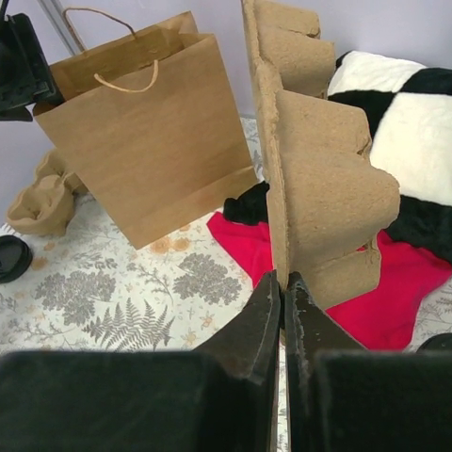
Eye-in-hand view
Question: how wide is the brown paper bag, more than 6.8 inches? Return a boolean.
Answer: true

Question: depth from camera for the red cloth
Roughly is fine.
Answer: 22 inches

